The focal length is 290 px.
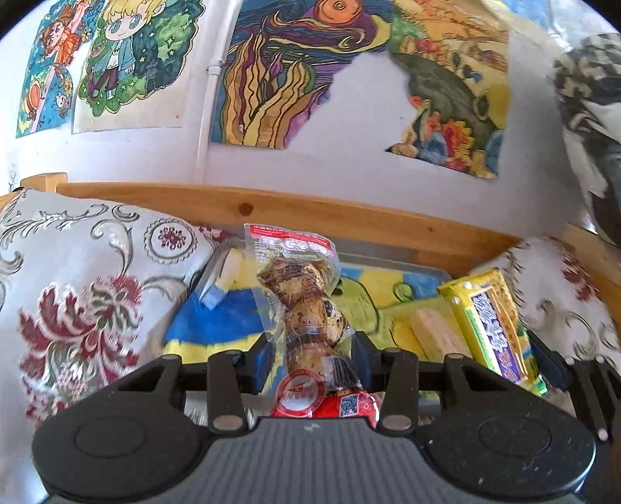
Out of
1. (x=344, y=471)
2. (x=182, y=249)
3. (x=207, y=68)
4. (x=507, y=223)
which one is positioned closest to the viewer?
(x=344, y=471)

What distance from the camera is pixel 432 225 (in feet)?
1.405

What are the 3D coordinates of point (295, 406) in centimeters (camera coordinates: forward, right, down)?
(11.1, -0.7, 5.7)

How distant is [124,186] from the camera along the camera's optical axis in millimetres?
372

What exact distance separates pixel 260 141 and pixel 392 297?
32.0 centimetres

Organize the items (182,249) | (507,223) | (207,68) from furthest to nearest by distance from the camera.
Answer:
1. (507,223)
2. (207,68)
3. (182,249)

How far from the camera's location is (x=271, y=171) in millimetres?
452

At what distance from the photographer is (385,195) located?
0.478 meters

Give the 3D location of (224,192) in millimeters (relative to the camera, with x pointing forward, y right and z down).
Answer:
(392, -129, -111)

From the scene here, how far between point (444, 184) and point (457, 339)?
0.303m

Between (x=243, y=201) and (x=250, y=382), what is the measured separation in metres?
0.343

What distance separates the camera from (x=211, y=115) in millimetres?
401

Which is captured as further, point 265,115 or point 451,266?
point 451,266

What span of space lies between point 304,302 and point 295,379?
0.045 meters

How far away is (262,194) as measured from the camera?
1.303 feet

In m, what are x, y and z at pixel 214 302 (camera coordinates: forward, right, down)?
(0.318, -0.114, 0.037)

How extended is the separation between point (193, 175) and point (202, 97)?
0.138 metres

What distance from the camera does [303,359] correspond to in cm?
12.7

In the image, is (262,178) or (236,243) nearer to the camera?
(236,243)

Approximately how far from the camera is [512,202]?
19.23 inches

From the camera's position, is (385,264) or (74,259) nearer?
(74,259)

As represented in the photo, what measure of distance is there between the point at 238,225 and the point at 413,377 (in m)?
0.374

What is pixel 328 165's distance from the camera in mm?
454
